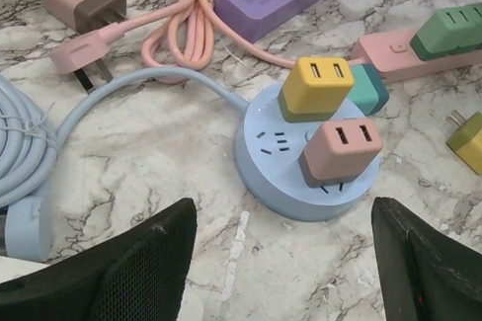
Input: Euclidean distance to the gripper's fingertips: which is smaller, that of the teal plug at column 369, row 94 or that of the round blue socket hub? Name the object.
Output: the round blue socket hub
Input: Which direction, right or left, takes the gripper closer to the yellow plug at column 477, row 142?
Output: right
